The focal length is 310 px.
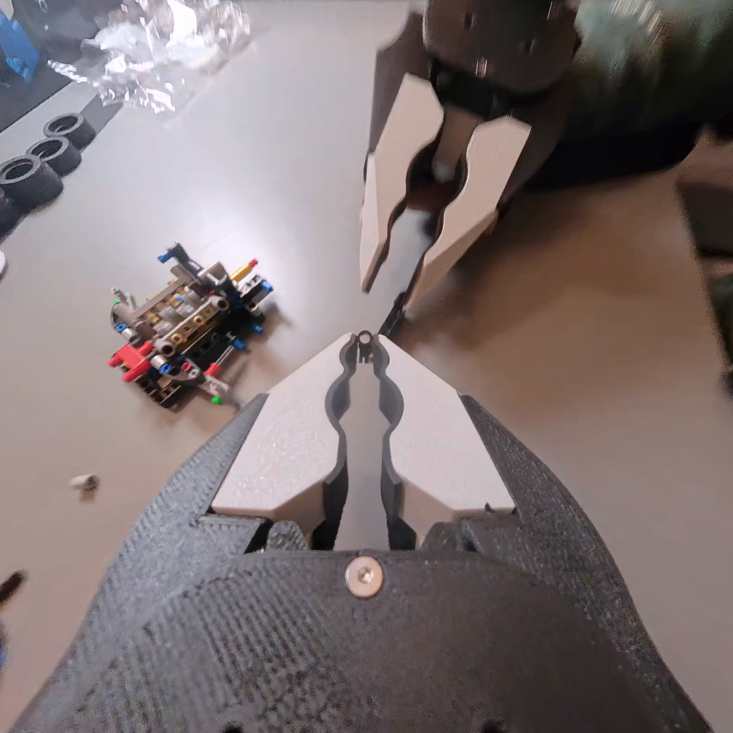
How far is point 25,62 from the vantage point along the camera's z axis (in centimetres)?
34.9

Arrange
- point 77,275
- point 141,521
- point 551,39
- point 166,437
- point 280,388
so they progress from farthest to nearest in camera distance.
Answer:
point 77,275 → point 166,437 → point 551,39 → point 280,388 → point 141,521

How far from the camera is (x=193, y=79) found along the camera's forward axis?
364mm

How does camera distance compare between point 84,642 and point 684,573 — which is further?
point 684,573

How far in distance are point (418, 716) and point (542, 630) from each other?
0.068 feet

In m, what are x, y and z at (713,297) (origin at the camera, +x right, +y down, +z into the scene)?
(0.244, -0.048, 0.216)

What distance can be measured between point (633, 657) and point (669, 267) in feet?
0.92

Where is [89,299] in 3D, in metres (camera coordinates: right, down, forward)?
(-0.216, -0.052, 0.240)

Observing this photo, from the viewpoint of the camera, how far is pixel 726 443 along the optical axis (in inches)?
6.80

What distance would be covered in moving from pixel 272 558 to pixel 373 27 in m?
0.59

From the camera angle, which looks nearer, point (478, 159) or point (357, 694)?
point (357, 694)

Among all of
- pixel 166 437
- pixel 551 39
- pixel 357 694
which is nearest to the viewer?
pixel 357 694

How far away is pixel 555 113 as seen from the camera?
150 mm

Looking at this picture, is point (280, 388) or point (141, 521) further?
point (280, 388)

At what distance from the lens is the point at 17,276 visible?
0.25 m

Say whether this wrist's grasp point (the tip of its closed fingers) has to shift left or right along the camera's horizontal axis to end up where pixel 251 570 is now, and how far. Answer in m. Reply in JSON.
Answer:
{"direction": "left", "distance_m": 0.019}

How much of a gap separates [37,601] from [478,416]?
0.23 metres

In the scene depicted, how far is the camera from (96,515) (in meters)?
0.17

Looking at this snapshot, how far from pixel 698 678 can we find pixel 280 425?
0.21 meters

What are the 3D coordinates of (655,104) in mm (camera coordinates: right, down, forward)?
(210, -190, 223)

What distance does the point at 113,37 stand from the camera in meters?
0.38

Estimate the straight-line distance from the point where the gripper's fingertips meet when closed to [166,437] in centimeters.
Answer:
14.2

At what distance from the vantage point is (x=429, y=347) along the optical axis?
20.8 cm

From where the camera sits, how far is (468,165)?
0.497 ft

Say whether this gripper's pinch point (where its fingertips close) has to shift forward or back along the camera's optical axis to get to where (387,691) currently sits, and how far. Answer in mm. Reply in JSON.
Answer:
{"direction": "back", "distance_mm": 113}

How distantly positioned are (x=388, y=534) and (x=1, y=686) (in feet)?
0.62

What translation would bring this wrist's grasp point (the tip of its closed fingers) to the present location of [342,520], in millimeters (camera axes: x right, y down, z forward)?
(-13, 97, 13)
